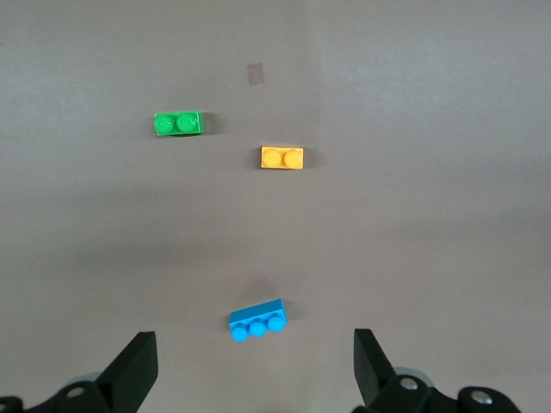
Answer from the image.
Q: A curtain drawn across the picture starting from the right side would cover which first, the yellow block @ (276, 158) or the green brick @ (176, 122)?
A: the yellow block
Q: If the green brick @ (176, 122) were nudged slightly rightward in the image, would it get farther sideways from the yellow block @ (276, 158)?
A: no
